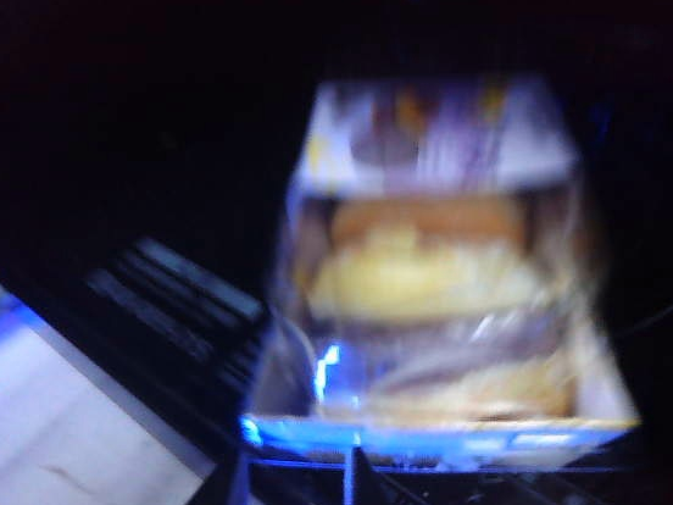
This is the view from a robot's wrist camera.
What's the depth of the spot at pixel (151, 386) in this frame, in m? The spot at pixel (151, 386) sits about 0.165 metres away.
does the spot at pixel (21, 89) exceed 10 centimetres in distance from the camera Yes
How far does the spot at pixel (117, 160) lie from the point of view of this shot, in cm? Close to 25.7 centimetres.
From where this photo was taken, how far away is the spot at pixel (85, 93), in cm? It's 23.9 centimetres away.
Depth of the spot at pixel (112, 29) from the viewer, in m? I'd say 0.235 metres.
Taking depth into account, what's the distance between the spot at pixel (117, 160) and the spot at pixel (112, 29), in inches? About 2.2 inches.
